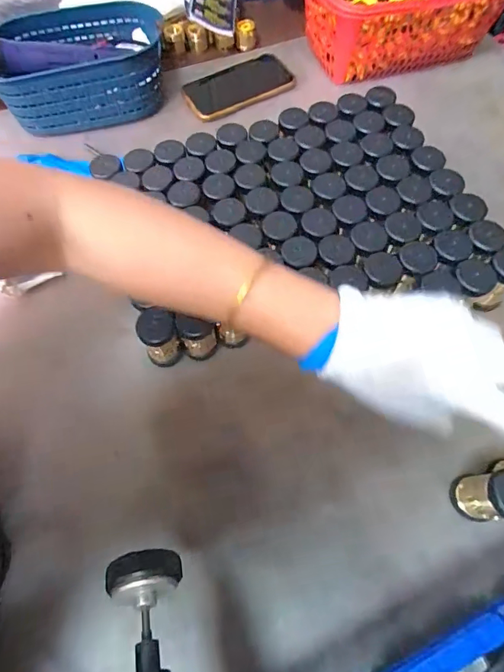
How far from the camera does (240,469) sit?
396 millimetres

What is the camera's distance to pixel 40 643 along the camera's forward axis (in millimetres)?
334

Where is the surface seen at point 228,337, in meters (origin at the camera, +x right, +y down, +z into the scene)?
(-0.025, -0.002, 0.408)

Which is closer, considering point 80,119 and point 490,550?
point 490,550

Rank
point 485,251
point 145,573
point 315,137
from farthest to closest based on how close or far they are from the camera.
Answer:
point 315,137 > point 485,251 > point 145,573

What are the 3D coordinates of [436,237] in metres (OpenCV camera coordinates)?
(0.173, -0.097, 0.403)

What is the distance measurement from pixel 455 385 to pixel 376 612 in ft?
0.628

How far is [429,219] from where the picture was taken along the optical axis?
0.409 metres

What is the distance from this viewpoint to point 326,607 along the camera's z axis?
34.9cm

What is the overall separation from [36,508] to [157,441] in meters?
0.119

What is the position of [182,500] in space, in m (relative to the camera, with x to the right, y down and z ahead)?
(-0.065, 0.145, 0.387)

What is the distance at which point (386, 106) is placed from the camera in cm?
45.7

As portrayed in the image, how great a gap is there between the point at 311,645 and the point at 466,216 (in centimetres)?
39.1

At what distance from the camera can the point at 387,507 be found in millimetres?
381

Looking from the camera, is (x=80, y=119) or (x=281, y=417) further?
(x=80, y=119)

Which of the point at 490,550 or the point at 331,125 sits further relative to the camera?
the point at 331,125

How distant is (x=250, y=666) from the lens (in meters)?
0.328

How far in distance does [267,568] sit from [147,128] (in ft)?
1.776

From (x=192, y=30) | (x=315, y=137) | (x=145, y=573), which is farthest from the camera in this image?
(x=192, y=30)

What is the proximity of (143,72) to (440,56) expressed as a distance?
1.302 ft

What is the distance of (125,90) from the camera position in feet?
1.635

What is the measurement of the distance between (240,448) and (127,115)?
0.450m

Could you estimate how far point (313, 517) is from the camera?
38.0 cm
